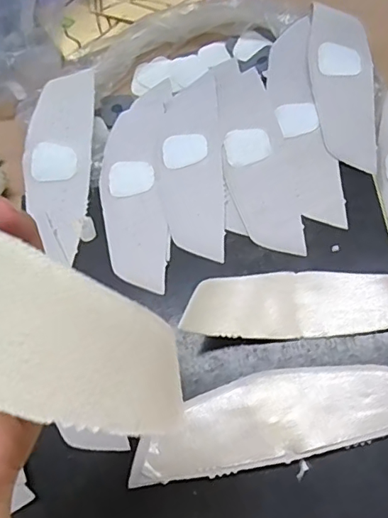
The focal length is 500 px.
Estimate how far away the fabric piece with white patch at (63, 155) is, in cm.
43.3
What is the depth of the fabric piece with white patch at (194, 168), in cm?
43.5
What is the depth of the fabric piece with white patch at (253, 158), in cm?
43.1
